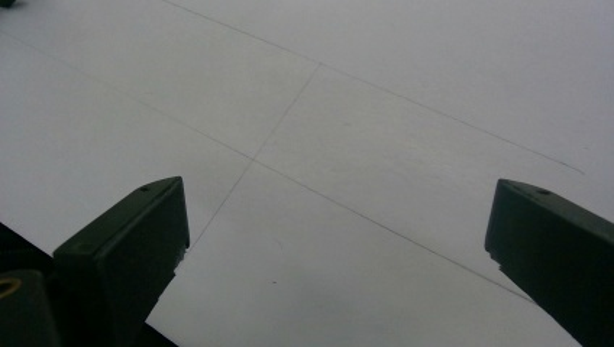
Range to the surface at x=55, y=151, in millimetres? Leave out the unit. 212
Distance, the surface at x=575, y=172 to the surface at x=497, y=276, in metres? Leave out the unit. 0.091
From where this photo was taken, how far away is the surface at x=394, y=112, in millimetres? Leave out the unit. 219
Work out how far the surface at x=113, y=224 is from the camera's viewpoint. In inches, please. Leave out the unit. 2.6
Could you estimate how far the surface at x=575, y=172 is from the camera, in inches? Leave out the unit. 7.8
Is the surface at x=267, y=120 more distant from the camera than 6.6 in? yes
